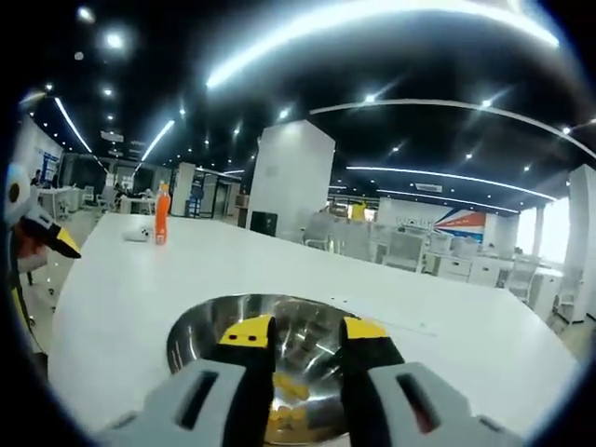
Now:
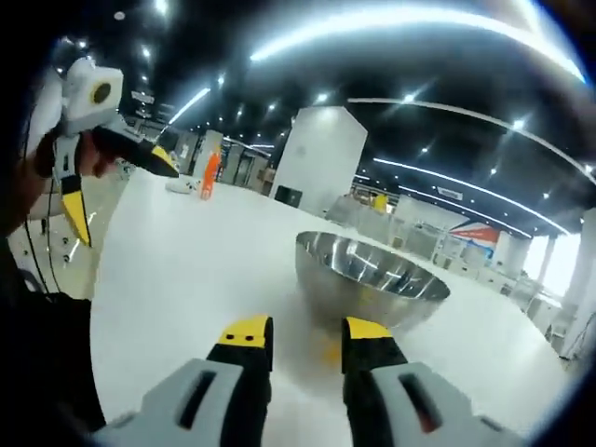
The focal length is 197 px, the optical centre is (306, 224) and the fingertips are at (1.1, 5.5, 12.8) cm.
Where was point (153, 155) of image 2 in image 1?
[58, 240]
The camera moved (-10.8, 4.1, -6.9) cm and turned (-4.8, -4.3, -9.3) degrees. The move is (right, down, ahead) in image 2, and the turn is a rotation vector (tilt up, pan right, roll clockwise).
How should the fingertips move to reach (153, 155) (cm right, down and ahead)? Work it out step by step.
In image 1: (58, 240)
Lens distortion: too large to triangulate
Depth by eye ≈ 16.8 cm
Right of the camera ≈ -18.0 cm
Down from the camera ≈ -8.1 cm
Offset = (right, down, depth) - fingertips = (-18.0, -8.1, 16.8) - (1.1, 5.5, 12.8) = (-19.1, -13.6, 4.0) cm
Is that point where the fingertips would close? no
